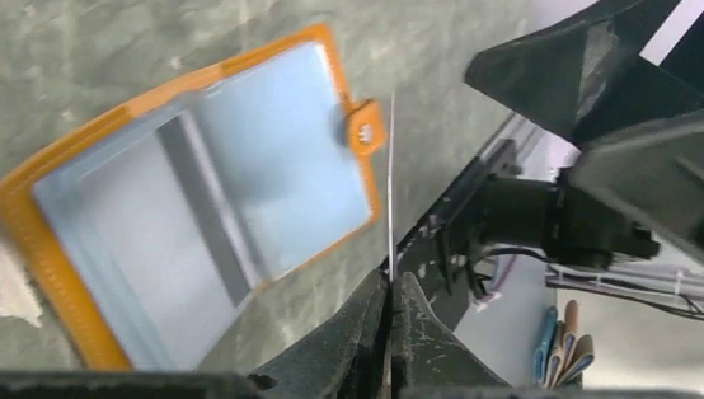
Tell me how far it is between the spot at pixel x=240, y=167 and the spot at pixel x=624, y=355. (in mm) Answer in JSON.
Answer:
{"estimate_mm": 1082}
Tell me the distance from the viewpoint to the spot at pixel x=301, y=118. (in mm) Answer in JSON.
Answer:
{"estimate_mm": 252}
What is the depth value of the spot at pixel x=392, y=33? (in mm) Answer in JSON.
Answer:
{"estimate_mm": 354}
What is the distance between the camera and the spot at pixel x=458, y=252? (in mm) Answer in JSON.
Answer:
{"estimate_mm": 457}
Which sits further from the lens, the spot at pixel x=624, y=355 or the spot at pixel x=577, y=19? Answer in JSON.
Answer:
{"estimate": "spot at pixel x=624, y=355"}
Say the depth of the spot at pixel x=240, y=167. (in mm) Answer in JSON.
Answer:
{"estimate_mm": 237}
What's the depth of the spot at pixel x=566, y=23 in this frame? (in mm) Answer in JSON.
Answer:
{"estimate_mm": 220}
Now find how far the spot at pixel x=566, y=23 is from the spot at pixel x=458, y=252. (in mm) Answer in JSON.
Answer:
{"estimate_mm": 264}
